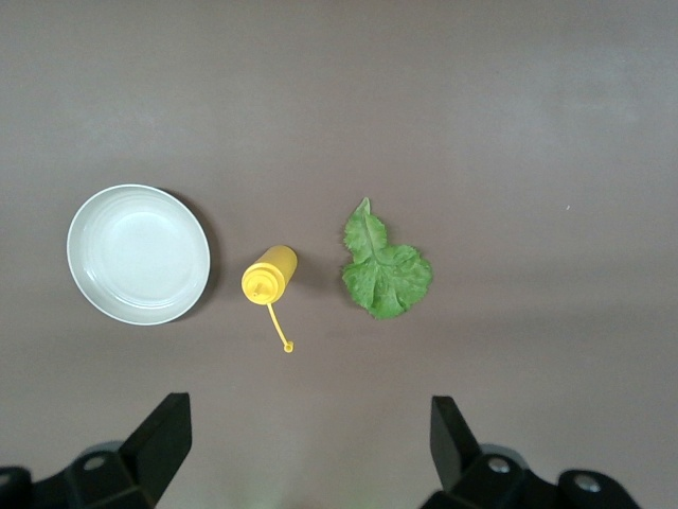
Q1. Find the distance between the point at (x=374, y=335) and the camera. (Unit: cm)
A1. 60.8

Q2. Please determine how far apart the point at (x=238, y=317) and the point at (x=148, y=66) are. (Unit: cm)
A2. 36.3

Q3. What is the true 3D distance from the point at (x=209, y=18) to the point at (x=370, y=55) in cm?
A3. 21.4

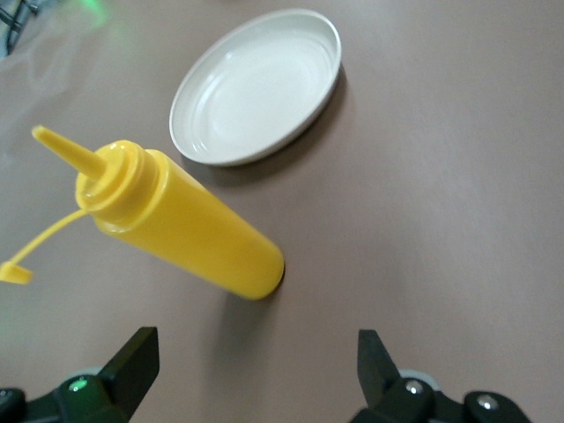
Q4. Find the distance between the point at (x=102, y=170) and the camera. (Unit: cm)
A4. 15.0

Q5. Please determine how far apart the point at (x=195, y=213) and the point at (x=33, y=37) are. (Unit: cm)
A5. 97.4

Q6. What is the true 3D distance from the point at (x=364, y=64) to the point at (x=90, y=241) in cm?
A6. 35.4

